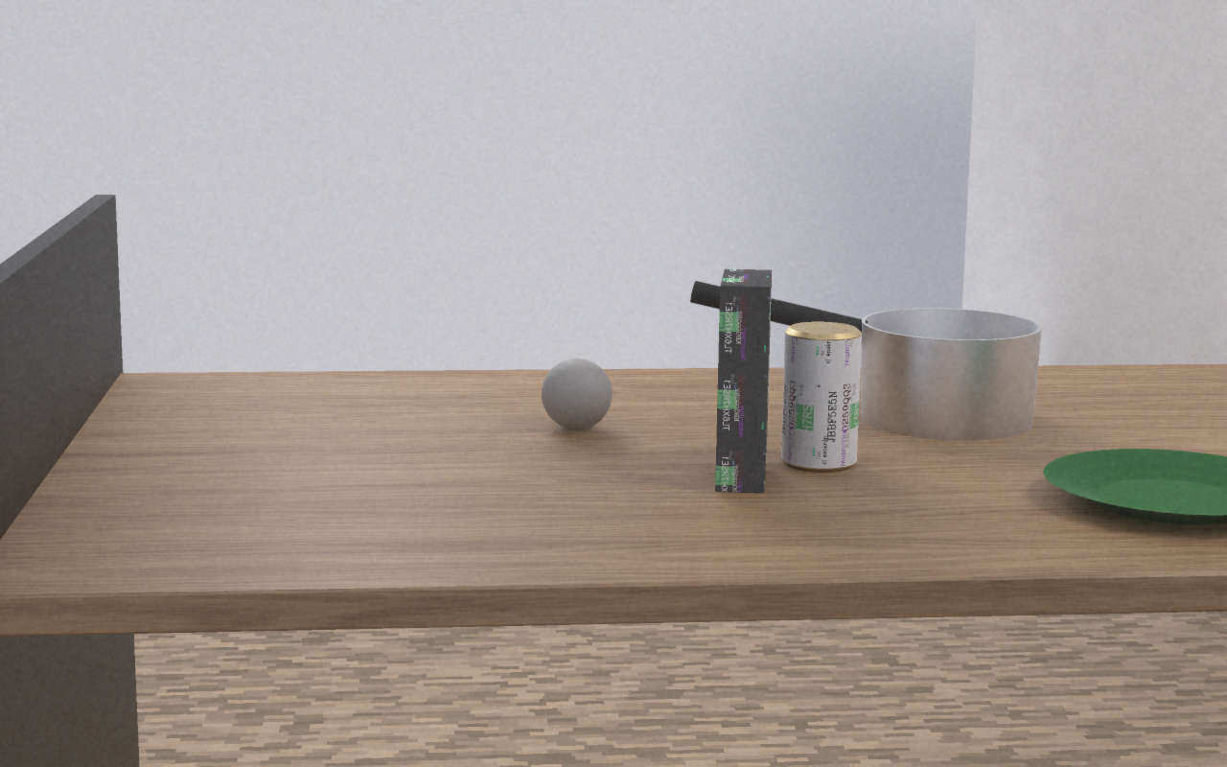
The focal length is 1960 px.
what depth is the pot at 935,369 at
181 cm
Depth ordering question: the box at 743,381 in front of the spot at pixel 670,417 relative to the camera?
yes
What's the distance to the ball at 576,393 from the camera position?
181 cm
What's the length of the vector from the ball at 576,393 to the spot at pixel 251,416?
32 cm
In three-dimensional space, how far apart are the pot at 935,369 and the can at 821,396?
18 cm
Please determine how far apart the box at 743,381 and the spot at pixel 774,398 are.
38 cm
